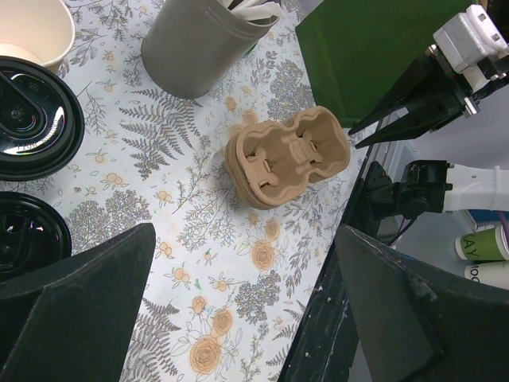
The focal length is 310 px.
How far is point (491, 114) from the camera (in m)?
0.680
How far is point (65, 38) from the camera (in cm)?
26.2
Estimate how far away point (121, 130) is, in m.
0.360
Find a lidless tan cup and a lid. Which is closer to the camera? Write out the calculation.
Lidless tan cup: at (37, 28), depth ≈ 27.6 cm
Lid: at (41, 114), depth ≈ 21.9 cm
Depths: 21.9 < 27.6
Closer to the camera: lid
